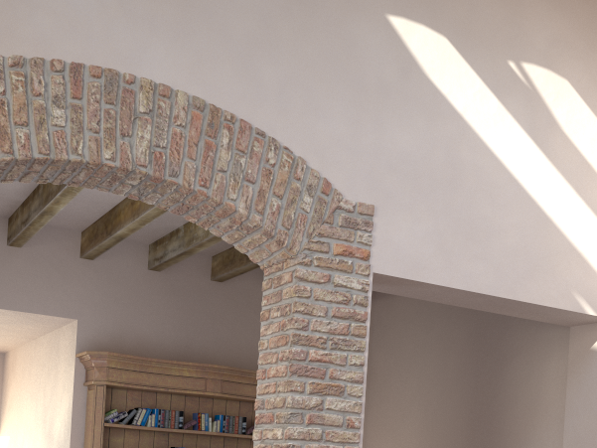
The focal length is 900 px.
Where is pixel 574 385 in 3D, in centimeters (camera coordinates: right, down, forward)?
(178, 101, 574)

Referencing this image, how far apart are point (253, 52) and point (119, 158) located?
2.94ft

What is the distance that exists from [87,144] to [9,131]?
332 millimetres

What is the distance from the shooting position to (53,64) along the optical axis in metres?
4.19

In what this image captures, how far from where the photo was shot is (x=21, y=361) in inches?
339

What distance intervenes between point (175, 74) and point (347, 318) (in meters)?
1.39

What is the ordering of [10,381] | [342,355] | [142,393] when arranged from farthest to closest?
[10,381], [142,393], [342,355]

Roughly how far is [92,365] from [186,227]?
1219 millimetres

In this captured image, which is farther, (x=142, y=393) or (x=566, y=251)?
(x=142, y=393)

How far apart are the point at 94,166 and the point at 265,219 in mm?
838

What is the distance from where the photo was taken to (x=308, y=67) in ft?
15.9

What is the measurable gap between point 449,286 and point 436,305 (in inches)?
96.0

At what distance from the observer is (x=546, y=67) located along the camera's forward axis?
5635mm

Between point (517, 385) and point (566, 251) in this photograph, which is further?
point (517, 385)

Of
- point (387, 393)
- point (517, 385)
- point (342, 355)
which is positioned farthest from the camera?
point (387, 393)

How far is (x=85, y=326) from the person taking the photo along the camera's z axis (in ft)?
22.8

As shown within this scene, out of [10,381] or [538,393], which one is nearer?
[538,393]

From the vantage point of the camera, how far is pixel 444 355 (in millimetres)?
7164

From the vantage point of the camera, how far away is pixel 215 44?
4.60 m

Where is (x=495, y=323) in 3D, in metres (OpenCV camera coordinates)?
(1.45, 0.71, 6.71)

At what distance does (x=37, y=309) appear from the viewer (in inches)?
268

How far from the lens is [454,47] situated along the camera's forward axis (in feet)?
17.4

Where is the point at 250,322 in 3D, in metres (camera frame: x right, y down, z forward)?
(-0.40, 0.80, 7.61)
